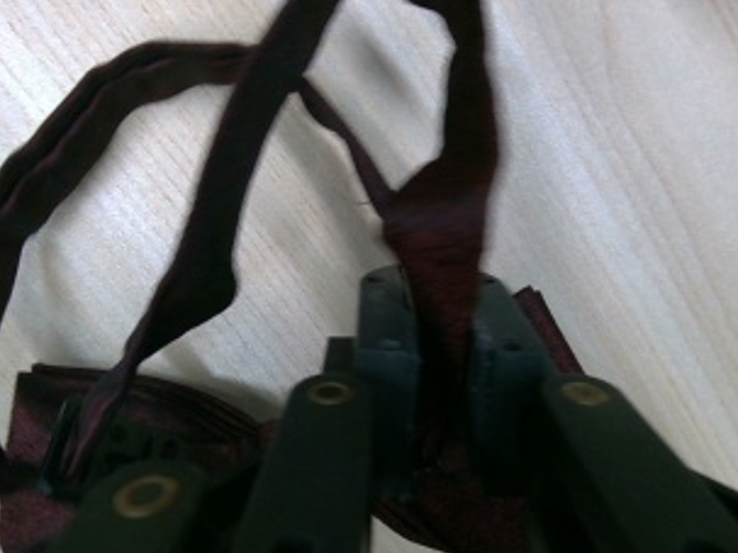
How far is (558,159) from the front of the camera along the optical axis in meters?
0.114

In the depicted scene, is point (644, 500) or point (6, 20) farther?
point (6, 20)

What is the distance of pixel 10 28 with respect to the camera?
0.107m

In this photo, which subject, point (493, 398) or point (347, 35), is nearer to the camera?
point (493, 398)

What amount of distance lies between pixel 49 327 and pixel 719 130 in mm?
153

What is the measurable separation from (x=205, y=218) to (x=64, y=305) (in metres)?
0.036

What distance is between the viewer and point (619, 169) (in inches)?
4.53

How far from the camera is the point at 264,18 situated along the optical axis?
105 mm

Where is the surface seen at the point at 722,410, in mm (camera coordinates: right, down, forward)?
(84, 32, 124)

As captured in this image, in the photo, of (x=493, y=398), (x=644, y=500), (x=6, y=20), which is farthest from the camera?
(x=6, y=20)

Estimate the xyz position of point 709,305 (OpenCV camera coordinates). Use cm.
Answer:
(7.9, 0.7, 12.0)

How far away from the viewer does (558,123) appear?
113 millimetres

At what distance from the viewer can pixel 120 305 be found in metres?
0.115

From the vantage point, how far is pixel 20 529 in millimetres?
92

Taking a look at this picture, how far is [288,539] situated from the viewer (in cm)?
4.9

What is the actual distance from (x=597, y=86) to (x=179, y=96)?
89mm

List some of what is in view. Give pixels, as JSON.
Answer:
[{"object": "dark red bow tie", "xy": [437, 215]}]

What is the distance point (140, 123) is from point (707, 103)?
122 mm
